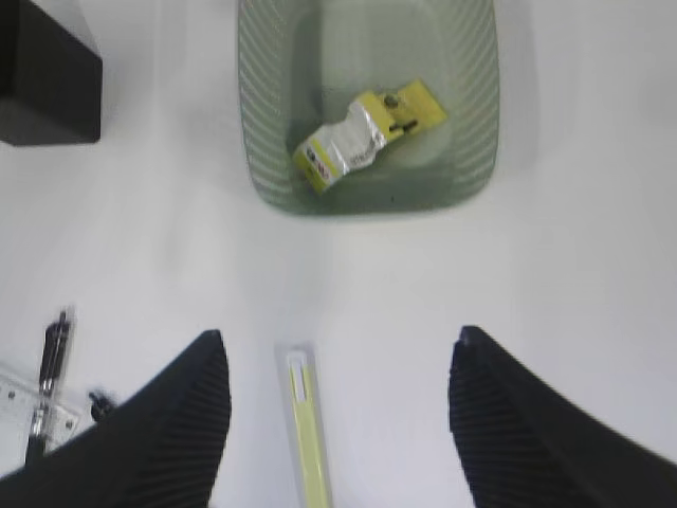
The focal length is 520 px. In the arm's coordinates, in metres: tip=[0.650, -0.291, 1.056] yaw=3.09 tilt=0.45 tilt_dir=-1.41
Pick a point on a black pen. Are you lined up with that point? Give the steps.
Black pen: at (57, 333)
Going straight down, the gripper lands at: (364, 273)
Error right in the image ≈ -0.228 m
Error up in the image ≈ -0.044 m
Image right, in the arm's axes = (cos(yaw), sin(yaw)) = (cos(3.09), sin(3.09)) = (-0.999, 0.052)
Image up, in the arm's axes = (-sin(yaw), cos(yaw)) = (-0.052, -0.999)
Move = error right × image right + error up × image up = -0.228 × (-0.999, 0.052) + (-0.044) × (-0.052, -0.999) = (0.230, 0.032) m
Target = tip + move = (0.650, -0.291) + (0.230, 0.032) = (0.880, -0.259) m
Length of the move = √(0.230² + 0.032²) = 0.232 m
Lined up (within 0.02 m)? 0.232 ≥ 0.02, so no
